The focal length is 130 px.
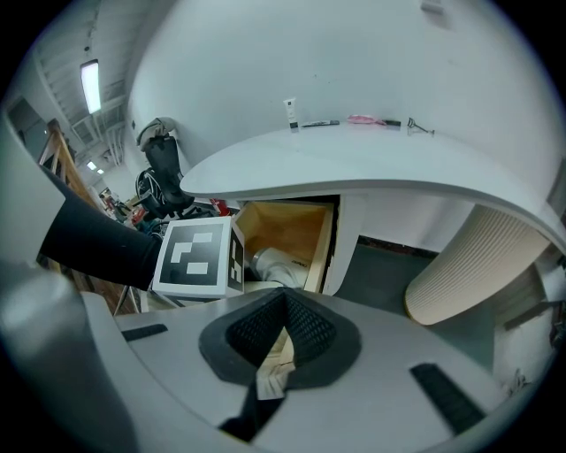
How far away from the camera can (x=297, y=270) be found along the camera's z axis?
0.705 feet

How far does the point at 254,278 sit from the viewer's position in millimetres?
232

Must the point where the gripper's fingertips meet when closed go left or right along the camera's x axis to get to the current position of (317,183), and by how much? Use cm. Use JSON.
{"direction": "right", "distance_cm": 3.3}

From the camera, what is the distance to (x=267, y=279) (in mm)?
219

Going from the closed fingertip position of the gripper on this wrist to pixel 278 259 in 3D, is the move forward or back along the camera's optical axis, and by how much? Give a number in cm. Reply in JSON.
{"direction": "forward", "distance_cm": 13.2}

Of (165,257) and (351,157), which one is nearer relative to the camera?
(165,257)

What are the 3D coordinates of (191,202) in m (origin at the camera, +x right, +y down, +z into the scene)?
(-1.005, -0.236, 1.269)

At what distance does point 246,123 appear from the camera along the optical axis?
662 mm

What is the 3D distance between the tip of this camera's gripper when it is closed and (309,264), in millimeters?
129

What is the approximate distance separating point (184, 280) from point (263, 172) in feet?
0.410

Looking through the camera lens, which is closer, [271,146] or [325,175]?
[325,175]

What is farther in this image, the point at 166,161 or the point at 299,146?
the point at 166,161

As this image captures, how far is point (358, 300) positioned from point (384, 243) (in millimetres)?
410

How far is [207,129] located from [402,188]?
119.7 cm

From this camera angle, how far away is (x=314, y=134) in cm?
28.7

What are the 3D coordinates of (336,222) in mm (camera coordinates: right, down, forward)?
(110, -3, 273)

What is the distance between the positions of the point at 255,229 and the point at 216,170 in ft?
0.693

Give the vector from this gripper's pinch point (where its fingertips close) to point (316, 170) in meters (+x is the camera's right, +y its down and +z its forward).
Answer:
(0.037, -0.103, 0.012)

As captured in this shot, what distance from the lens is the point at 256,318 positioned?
0.069 meters

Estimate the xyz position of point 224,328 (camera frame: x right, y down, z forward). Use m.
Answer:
(-0.029, 0.050, 0.051)

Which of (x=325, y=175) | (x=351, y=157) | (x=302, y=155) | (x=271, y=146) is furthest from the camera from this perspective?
(x=271, y=146)

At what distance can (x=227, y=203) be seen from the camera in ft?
4.463

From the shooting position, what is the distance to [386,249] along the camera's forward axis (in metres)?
0.789

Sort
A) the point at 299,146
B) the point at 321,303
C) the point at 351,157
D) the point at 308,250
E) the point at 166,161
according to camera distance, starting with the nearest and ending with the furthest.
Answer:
the point at 321,303, the point at 351,157, the point at 299,146, the point at 308,250, the point at 166,161

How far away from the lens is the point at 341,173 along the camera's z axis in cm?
10.4

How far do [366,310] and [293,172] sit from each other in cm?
12.5

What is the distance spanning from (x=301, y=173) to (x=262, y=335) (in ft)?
0.431
